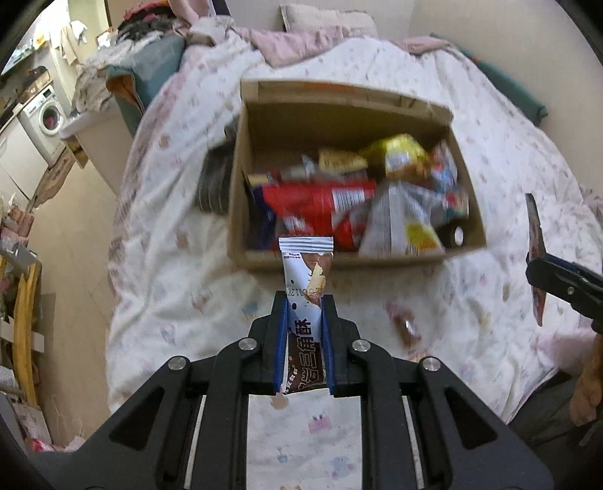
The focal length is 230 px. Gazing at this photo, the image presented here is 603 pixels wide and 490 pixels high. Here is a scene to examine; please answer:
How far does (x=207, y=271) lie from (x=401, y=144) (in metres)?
0.275

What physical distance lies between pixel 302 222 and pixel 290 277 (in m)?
0.105

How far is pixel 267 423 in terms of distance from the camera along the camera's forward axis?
183 millimetres

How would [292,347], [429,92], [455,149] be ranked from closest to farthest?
[292,347], [455,149], [429,92]

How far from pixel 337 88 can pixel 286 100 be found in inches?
8.17

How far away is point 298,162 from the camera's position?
32.7cm

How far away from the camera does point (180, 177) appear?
13.36 inches

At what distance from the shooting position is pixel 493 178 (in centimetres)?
36.7

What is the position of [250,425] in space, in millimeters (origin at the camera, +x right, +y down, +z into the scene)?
(-55, 190, 180)

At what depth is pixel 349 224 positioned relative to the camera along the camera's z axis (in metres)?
0.268

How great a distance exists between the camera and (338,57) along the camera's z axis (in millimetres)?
618

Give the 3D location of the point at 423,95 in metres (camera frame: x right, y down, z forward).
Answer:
(0.360, -0.440, 0.525)

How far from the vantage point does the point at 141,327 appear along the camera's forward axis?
23.3 cm

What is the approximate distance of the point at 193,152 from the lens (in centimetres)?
36.2

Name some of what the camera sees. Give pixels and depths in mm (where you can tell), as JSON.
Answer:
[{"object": "red pouch", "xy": [535, 233]}, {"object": "open cardboard box", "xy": [339, 260]}, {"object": "washing machine", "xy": [49, 117]}, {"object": "small clear-wrapped brown snack", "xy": [405, 324]}, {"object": "slim white-and-brown wafer packet", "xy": [307, 271], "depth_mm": 117}, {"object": "patterned bedsheet", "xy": [169, 271], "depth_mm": 270}]

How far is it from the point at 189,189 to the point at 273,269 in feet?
0.654

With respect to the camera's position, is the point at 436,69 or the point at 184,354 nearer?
the point at 184,354

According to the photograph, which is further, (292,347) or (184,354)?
(184,354)
